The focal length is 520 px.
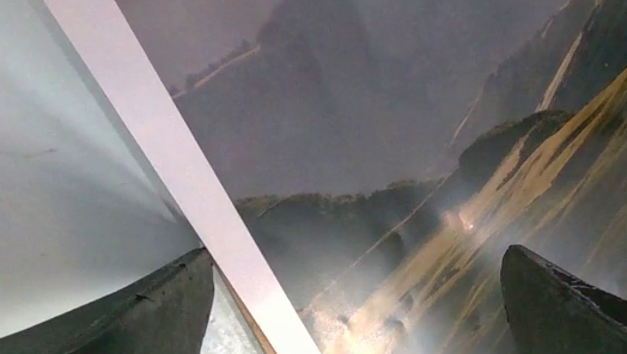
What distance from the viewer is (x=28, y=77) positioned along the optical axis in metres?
0.116

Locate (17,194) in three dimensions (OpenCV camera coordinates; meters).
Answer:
(-0.066, 0.004, 0.122)

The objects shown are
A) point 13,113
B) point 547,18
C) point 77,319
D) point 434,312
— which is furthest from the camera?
point 434,312

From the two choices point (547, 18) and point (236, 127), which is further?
point (547, 18)

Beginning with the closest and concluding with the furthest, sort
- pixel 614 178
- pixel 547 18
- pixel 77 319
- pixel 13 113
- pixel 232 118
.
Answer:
1. pixel 77 319
2. pixel 13 113
3. pixel 232 118
4. pixel 547 18
5. pixel 614 178

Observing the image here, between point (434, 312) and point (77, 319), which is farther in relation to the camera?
point (434, 312)

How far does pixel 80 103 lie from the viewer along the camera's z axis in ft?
0.402

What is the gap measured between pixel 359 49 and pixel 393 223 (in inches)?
2.53

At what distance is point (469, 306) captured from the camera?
228 mm

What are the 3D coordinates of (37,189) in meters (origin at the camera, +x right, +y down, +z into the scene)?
(-0.063, 0.003, 0.124)

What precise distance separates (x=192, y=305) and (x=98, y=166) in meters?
0.041

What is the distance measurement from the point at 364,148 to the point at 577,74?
116 millimetres

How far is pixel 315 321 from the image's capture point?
7.08 inches

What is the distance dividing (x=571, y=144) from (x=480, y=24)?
0.090 m

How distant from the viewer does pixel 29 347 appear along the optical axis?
0.082 meters

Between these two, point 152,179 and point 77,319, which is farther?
point 152,179

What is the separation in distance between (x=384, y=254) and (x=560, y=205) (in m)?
0.110

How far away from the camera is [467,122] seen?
0.621 ft

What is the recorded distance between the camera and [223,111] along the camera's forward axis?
13.9cm

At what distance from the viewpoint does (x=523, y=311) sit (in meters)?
0.124

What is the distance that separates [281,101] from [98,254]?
63mm

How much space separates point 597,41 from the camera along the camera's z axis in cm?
21.6

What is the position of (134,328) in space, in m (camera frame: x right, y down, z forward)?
(-0.034, 0.029, 0.100)
